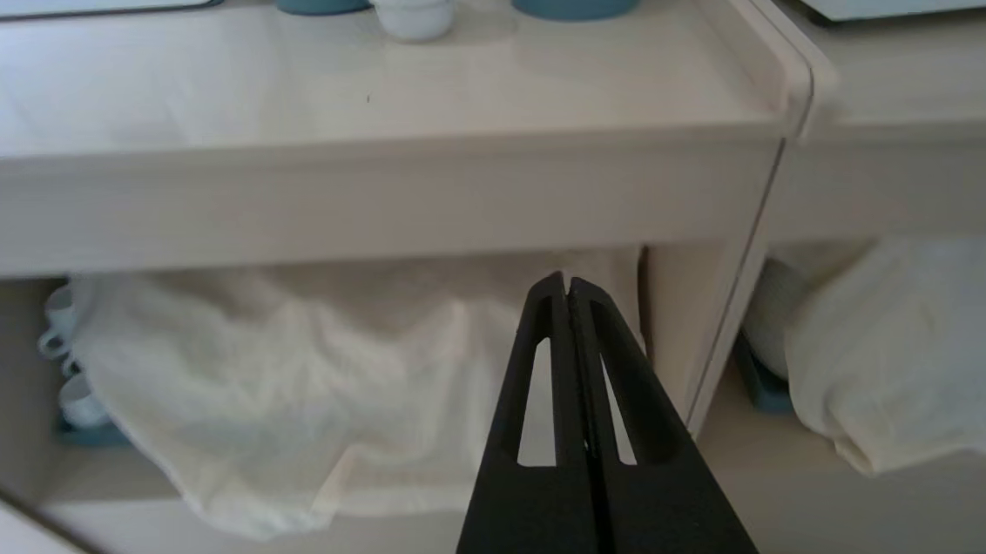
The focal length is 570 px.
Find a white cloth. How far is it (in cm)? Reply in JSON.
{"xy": [298, 380], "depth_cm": 67.8}
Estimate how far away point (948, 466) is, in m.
0.738
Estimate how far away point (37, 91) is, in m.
0.410
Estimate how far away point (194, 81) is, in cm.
41.5
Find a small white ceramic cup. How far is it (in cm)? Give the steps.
Pixel: (85, 413)
Edge pixels: (66, 383), (93, 427)
Apparent size = √((93 − 66)² + (427 − 383)²) = 52 px
Real size ≈ 6.7 cm
Distance = focal length × real size / apparent size = 570 × 6.7 / 52 = 73.4 cm
